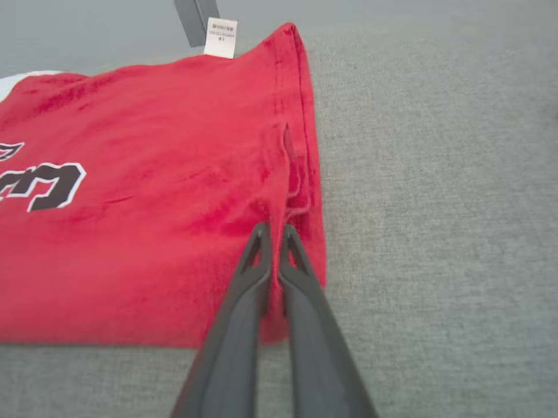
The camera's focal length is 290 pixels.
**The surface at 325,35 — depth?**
Looks like 261 millimetres.

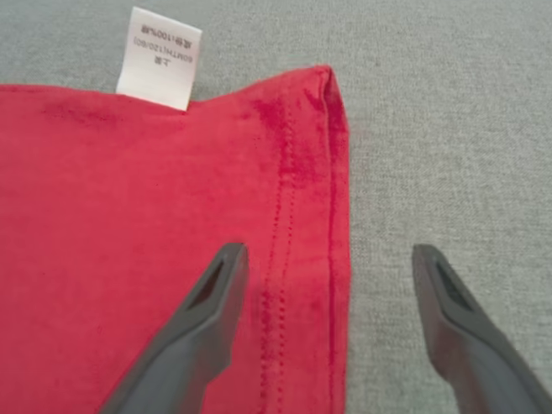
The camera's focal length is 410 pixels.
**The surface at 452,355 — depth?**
Looks like 77 millimetres.

